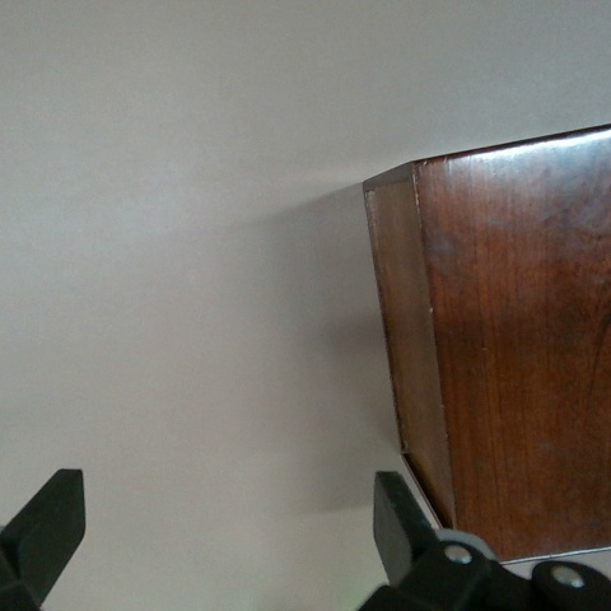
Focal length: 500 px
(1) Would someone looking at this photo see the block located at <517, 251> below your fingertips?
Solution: No.
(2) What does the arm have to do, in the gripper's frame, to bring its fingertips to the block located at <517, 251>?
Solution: The fingertips will meet the block located at <517, 251> after a gripper-frame move of 0.20 m to the right, 0.09 m up and 0.21 m forward.
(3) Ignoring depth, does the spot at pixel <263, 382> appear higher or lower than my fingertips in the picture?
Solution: The spot at pixel <263, 382> is higher in the picture.
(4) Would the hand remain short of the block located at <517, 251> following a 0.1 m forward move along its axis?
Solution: yes
